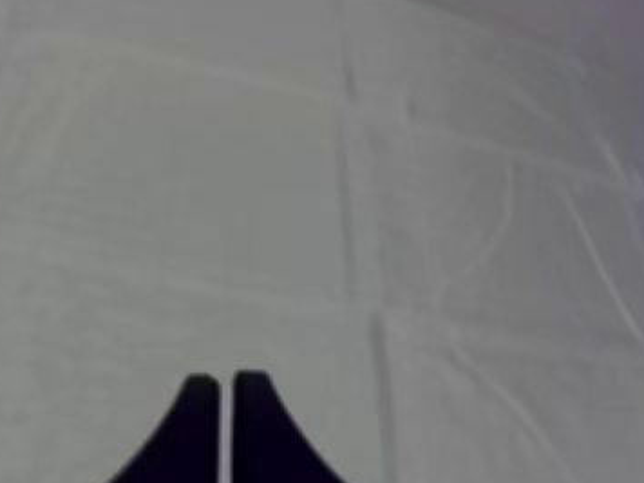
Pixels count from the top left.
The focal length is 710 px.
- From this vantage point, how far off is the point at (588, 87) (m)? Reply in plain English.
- 0.628m, roughly.
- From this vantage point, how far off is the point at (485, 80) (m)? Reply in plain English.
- 0.567m, roughly.
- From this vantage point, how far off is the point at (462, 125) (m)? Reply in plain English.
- 0.508m, roughly.
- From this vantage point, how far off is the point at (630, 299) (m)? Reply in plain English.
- 0.437m, roughly.
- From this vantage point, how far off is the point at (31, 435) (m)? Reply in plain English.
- 0.256m, roughly.
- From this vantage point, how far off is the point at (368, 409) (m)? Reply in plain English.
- 0.318m, roughly.
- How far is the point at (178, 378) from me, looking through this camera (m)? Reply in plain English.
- Maybe 0.296m.
